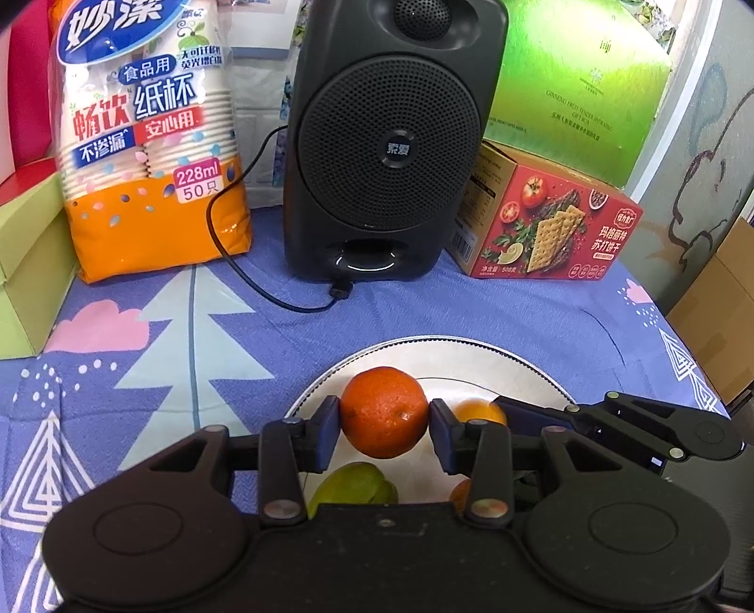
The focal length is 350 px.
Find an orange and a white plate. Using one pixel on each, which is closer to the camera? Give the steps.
Orange: pixel (383, 403), depth ≈ 13.3 cm
White plate: pixel (454, 369), depth ≈ 20.7 cm
Comparison: 13.3 < 20.7
Closer: orange
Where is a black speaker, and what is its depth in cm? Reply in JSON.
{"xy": [394, 86], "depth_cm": 16.1}
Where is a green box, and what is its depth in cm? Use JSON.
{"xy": [585, 75], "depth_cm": 22.4}
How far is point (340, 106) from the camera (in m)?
0.162
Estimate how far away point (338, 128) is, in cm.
17.1
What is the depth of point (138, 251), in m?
0.191
